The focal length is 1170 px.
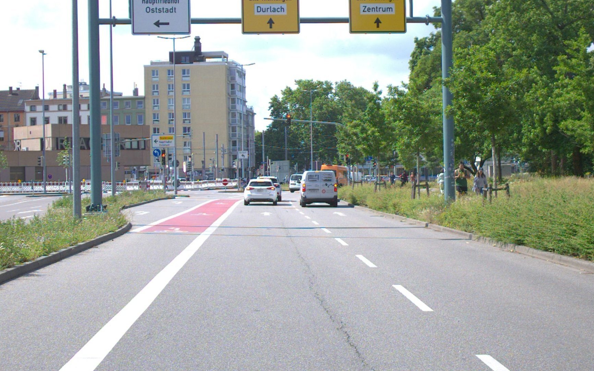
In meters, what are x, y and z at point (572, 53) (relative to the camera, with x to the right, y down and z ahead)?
(15.83, -7.52, 67.55)

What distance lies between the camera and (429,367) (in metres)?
9.09

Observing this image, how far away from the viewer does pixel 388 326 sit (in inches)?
452

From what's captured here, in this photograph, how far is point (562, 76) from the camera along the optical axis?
64939 millimetres

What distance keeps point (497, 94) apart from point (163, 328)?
1895 centimetres

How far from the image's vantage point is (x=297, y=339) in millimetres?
10446

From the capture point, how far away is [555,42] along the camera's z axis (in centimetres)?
6586

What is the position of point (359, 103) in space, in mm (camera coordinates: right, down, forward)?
(3745, -4880, 70680)

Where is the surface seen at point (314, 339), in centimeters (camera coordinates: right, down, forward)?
(16, 137, 1049)

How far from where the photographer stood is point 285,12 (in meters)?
35.3

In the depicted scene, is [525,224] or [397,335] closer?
[397,335]

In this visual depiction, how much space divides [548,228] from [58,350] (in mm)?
11995

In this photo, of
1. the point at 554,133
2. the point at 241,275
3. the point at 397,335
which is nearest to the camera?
the point at 397,335

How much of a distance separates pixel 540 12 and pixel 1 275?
180 feet

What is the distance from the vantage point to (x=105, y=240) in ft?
77.9

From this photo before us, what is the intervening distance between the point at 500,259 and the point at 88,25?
13.8 m

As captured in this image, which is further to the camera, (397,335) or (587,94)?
(587,94)

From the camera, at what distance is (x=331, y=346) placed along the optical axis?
10.1 meters

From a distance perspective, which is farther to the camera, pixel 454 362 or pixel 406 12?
pixel 406 12

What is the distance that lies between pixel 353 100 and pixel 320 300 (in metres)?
57.6

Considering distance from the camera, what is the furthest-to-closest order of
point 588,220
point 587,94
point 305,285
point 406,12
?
point 587,94, point 406,12, point 588,220, point 305,285

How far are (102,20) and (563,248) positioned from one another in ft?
63.9

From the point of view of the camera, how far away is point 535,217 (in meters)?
21.7
